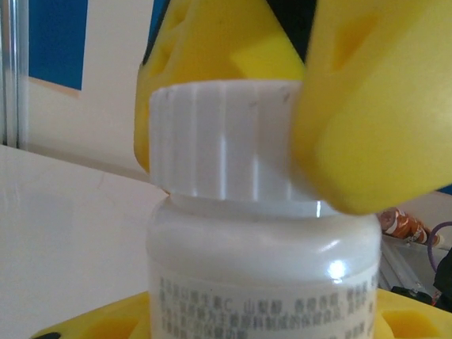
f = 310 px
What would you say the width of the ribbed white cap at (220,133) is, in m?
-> 0.018 m.
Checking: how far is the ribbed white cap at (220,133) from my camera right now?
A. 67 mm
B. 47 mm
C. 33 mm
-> B.
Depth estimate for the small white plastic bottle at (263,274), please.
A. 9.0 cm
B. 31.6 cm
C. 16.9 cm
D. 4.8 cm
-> D.
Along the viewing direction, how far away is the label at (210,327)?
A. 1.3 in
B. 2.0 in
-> B.
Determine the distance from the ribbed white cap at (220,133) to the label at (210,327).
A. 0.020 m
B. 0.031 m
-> B.
